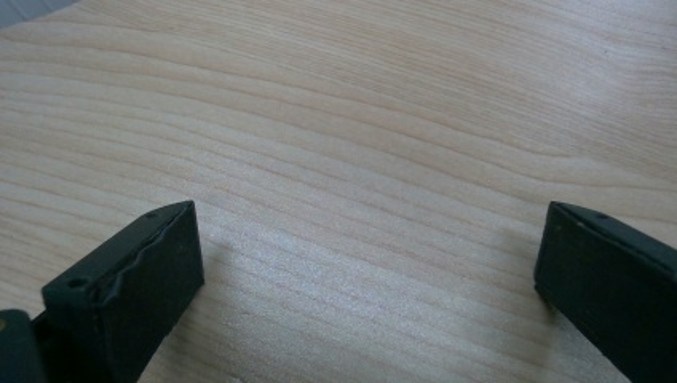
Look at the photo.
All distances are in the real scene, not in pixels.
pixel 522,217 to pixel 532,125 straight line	3.6 cm
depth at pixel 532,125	11.7 cm
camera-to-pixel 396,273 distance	9.5 cm
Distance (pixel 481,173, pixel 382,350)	6.1 cm
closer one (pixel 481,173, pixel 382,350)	Pixel 382,350
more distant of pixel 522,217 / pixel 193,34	Pixel 193,34
